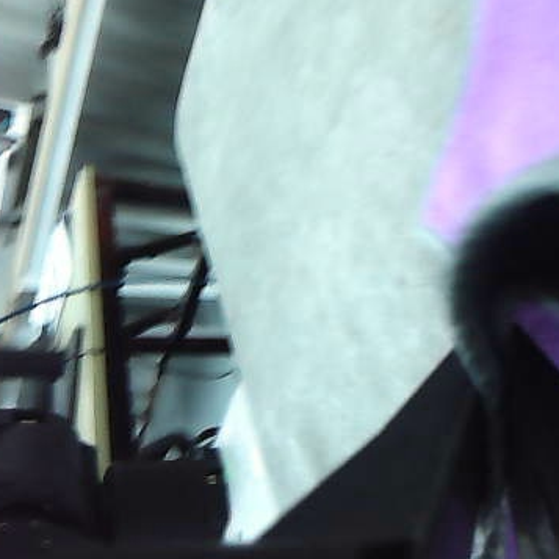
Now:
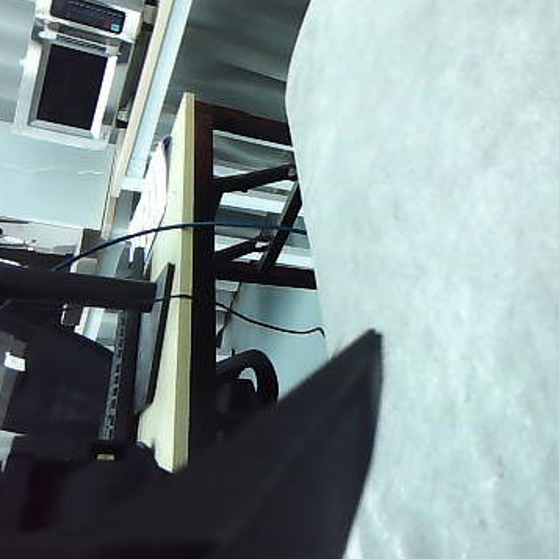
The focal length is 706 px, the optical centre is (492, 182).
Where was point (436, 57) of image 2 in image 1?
[294, 60]
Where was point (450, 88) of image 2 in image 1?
[305, 79]
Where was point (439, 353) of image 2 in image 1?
[311, 278]
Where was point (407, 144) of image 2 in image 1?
[278, 134]
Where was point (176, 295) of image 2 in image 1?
[87, 352]
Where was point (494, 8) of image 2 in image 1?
[331, 10]
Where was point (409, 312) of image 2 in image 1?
[288, 260]
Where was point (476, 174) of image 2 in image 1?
[328, 135]
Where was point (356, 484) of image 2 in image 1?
on the gripper
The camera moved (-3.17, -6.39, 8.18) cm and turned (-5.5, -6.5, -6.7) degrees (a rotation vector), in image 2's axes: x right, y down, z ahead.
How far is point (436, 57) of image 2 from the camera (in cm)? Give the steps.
In image 1: (294, 60)
Lens distortion: small
With the camera's turn undone = (294, 60) rotated by (5.5, 6.5, 6.7) degrees = (394, -25)
Parallax in y = -25 - 57 = -82 px
Pixels from centre = -25 - 182 = -207 px
Depth = (focal length · move down - pixels from centre · move ahead) / parallax = (706 · (-6.39) - (-207) · 8.18) / (-82) = (-4511.34 - (-1693.26)) / (-82) = -2818.08 / (-82) = 34.4 cm
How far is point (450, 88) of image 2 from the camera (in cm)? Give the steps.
In image 1: (305, 79)
Lens distortion: small
With the camera's turn undone = (305, 79) rotated by (5.5, 6.5, 6.7) degrees = (403, -5)
Parallax in y = -5 - 88 = -93 px
Pixels from centre = -5 - 182 = -187 px
Depth = (focal length · move down - pixels from centre · move ahead) / parallax = (706 · (-6.39) - (-187) · 8.18) / (-93) = (-4511.34 - (-1529.66)) / (-93) = -2981.68 / (-93) = 32.1 cm
